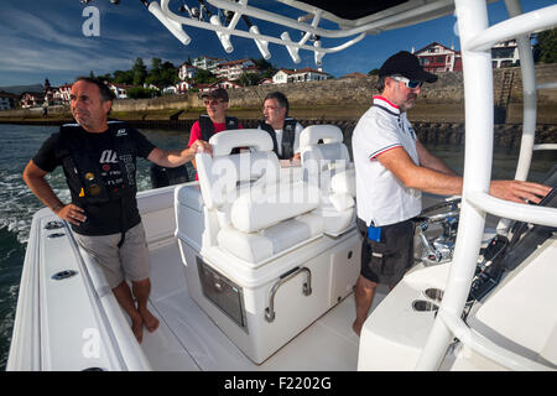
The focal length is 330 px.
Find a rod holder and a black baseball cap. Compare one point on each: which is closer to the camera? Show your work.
Rod holder: pixel (222, 35), depth ≈ 216.8 cm
Black baseball cap: pixel (406, 67), depth ≈ 171.8 cm
Depths: 171.8 < 216.8
Closer: black baseball cap
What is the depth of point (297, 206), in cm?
207.6
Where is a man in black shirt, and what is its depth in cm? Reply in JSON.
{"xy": [105, 192], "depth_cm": 197.4}
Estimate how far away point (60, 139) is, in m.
1.879
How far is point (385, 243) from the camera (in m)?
1.905
